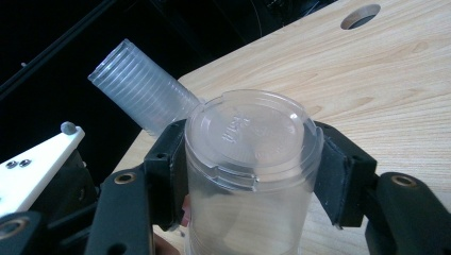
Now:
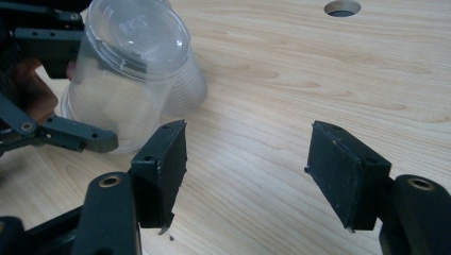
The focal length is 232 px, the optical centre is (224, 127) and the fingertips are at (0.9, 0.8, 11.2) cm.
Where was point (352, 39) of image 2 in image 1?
[387, 37]
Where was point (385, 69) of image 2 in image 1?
[447, 46]
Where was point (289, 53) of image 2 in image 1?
[324, 82]
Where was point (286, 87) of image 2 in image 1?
[336, 116]
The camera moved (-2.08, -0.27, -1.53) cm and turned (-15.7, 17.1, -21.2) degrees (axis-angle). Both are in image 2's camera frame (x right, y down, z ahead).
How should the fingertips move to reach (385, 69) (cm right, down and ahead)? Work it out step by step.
Match in image 1: (447, 46)
Lens distortion: small
With the camera's turn undone = (447, 46) rotated by (15.7, -17.1, 21.2) degrees = (375, 62)
Disparity in x = 375 - 385 = -10 px
Pixels from centre = 375 - 224 = 151 px
Depth = (focal length * move right - pixels from centre * move ahead) / disparity = (232 * (-2.08) - 151 * (-1.53)) / (-10) = (-482.56 - (-231.03)) / (-10) = -251.53 / (-10) = 25.2 cm
Right of the camera ≈ 17.7 cm
Down from the camera ≈ -6.4 cm
Offset = (right, down, depth) - fingertips = (17.7, -6.4, 25.2) - (0.9, 0.8, 11.2) = (16.8, -7.2, 14.0) cm
Between the fingers? no
